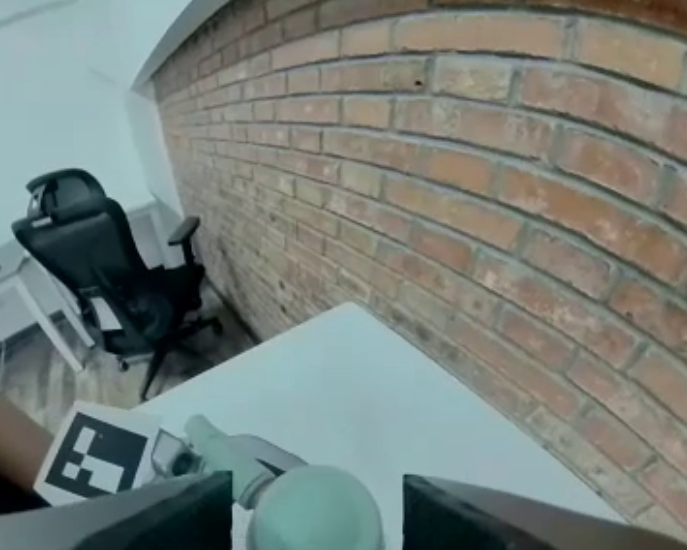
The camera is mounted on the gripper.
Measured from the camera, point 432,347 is 53.1 cm away.
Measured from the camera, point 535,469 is 34.6 cm away.
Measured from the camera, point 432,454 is 37.5 cm away.
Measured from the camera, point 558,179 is 29.9 cm away.
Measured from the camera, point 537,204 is 32.7 cm away.
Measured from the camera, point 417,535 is 7.1 cm away.
